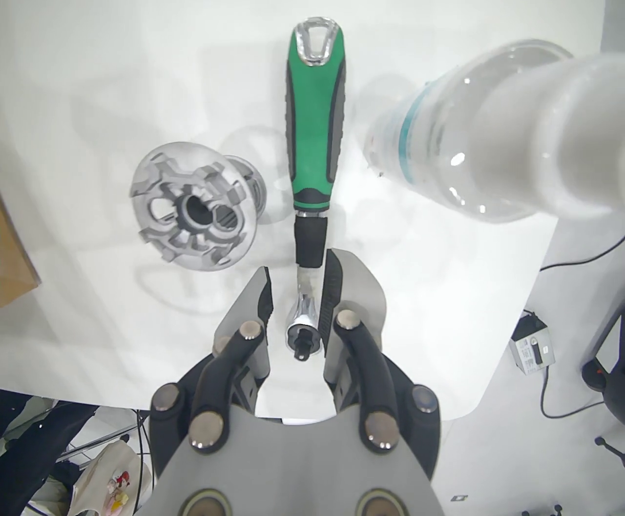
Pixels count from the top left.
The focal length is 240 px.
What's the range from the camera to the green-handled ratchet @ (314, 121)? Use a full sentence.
Seen from the camera, the green-handled ratchet @ (314, 121) lies at a depth of 11.1 cm.
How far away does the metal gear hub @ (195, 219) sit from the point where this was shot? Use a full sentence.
The distance between the lens and the metal gear hub @ (195, 219) is 11.0 cm.
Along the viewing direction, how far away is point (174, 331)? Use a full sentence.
Point (174, 331) has a depth from the camera of 21.6 cm.
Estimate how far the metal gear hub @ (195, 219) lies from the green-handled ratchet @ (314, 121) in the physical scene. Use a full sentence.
The distance of the green-handled ratchet @ (314, 121) from the metal gear hub @ (195, 219) is about 7.2 cm.
